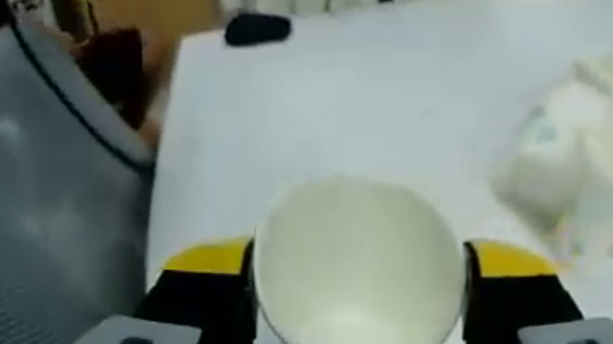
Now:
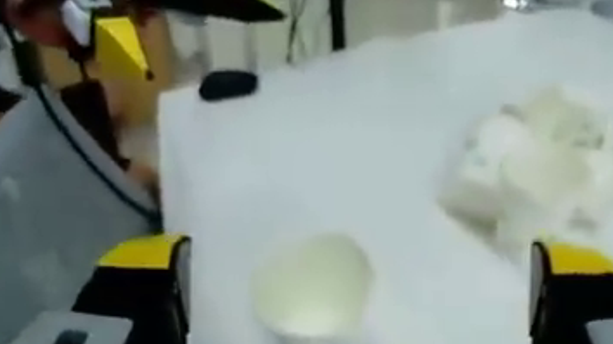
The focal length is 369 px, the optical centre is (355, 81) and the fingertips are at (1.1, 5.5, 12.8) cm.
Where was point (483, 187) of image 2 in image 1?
[550, 168]
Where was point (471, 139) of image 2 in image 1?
[538, 106]
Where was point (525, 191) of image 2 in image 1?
[606, 176]
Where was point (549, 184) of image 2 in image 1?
out of view
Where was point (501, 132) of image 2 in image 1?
[574, 101]
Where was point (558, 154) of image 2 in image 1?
out of view
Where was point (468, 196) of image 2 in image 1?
[529, 177]
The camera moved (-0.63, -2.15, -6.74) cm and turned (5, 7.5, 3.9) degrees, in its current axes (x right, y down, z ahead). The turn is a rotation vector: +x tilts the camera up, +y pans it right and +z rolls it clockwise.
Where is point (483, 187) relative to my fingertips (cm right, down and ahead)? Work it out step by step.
Same point in image 1: (550, 168)
Lens distortion: too large to triangulate
Depth by eye ≈ 27.7 cm
Right of the camera ≈ 10.4 cm
Down from the camera ≈ 8.6 cm
From the fingertips = (right, down, depth) - fingertips = (10.4, 8.6, 27.7) - (1.1, 5.5, 12.8) = (9.3, 3.1, 14.9) cm
Would closing now pinch that exact spot? no
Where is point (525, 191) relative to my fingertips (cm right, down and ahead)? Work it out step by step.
Same point in image 1: (606, 176)
Lens distortion: too large to triangulate
Depth by eye ≈ 22.5 cm
Right of the camera ≈ 11.6 cm
Down from the camera ≈ 7.5 cm
From the fingertips = (right, down, depth) - fingertips = (11.6, 7.5, 22.5) - (1.1, 5.5, 12.8) = (10.5, 2.0, 9.7) cm
Would closing now pinch that exact spot? no
